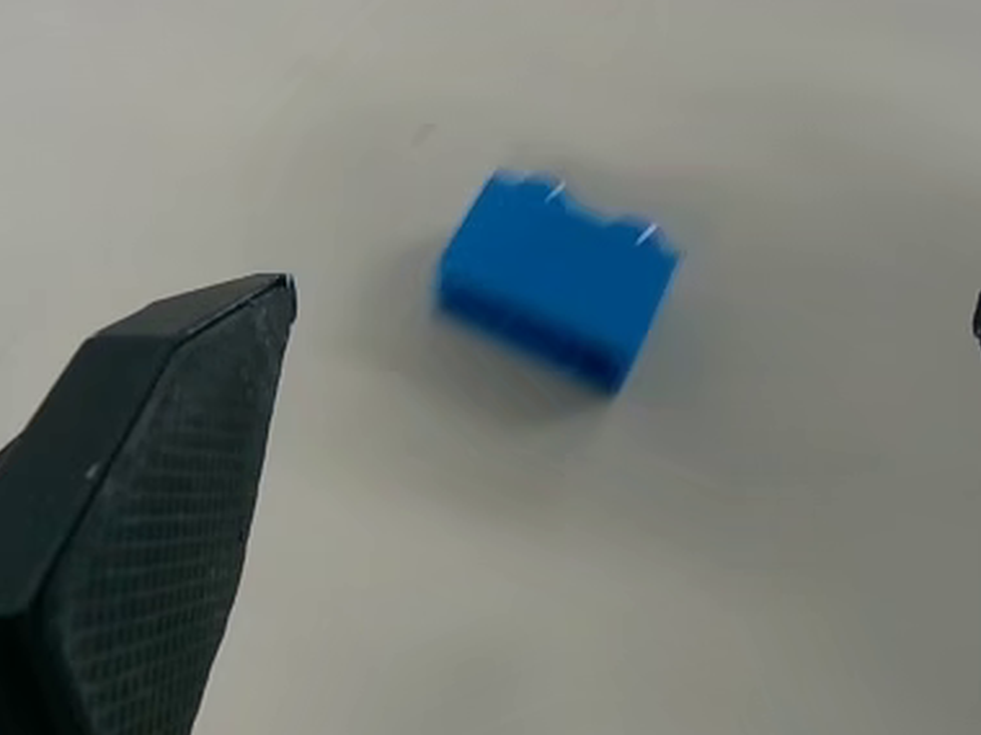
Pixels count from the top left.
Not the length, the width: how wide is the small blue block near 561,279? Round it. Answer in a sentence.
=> The small blue block near 561,279 measures 2 centimeters across.
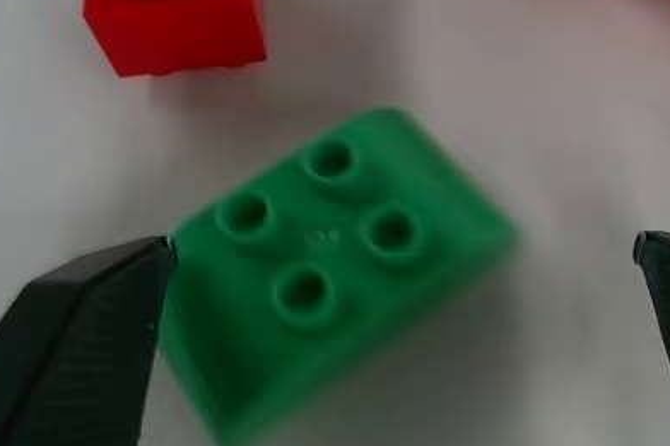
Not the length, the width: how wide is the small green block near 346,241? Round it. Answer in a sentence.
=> The small green block near 346,241 measures 3 centimeters across.
